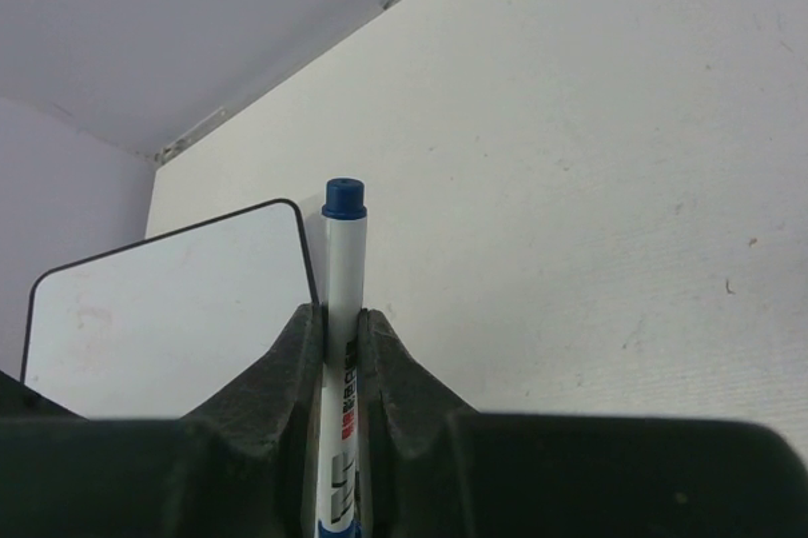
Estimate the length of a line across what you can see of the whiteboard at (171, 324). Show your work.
Real size ≈ 29.4 cm
Opposite edges: (23, 371), (312, 280)
Size in the image = sqrt((312 - 23)^2 + (371 - 280)^2) = 303 px
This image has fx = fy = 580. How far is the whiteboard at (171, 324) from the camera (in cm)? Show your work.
Depth = focal length * real size / size in the image = 580 * 29.4 / 303 = 56.3 cm
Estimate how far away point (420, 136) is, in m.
0.540
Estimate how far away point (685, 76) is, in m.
0.374
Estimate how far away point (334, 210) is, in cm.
13.1
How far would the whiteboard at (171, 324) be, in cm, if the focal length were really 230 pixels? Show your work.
Depth = focal length * real size / size in the image = 230 * 29.4 / 303 = 22.3 cm
